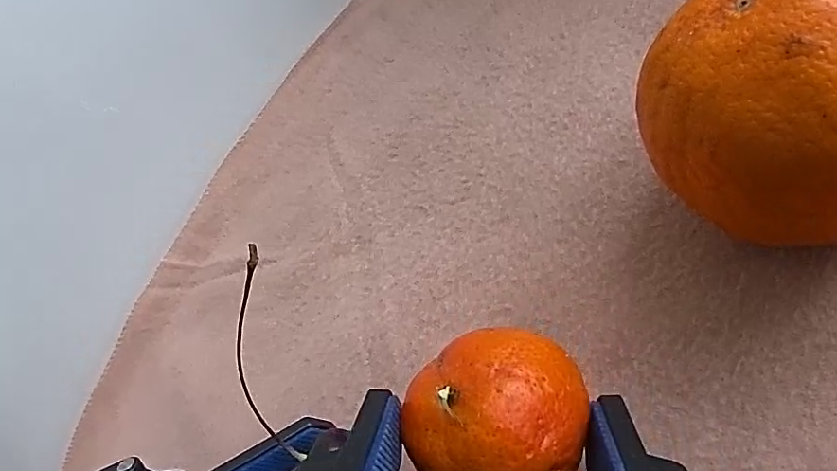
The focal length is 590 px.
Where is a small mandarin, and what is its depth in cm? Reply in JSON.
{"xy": [498, 419], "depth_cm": 10.6}
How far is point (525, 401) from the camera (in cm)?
10.8
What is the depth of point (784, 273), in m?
0.125
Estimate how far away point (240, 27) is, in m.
0.279
